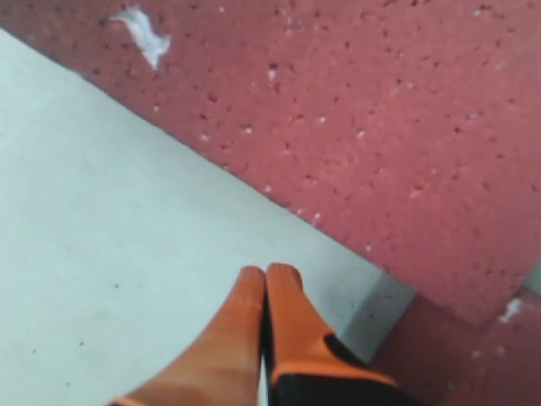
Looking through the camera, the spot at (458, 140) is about 10.1 cm away.
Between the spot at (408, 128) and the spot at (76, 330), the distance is 15.9 cm.
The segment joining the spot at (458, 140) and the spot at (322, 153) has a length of 3.3 cm.
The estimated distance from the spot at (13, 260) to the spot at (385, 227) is 15.6 cm.
